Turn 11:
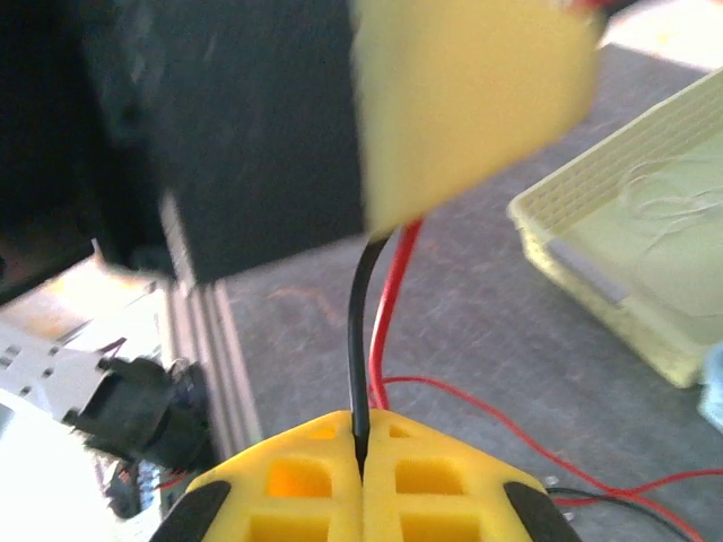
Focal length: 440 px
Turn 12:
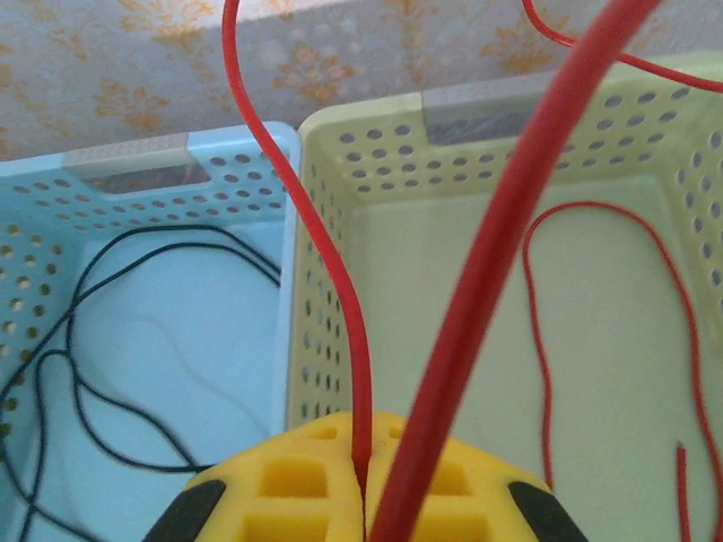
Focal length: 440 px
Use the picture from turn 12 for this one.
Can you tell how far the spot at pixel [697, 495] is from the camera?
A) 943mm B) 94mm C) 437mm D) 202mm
D)
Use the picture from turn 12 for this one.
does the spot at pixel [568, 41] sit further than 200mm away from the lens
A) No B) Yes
B)
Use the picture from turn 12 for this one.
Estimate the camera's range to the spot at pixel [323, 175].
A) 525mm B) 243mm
B)
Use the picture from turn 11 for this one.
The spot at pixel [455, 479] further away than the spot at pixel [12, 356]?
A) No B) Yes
A)
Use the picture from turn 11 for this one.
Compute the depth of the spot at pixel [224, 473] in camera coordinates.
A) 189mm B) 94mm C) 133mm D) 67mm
D)
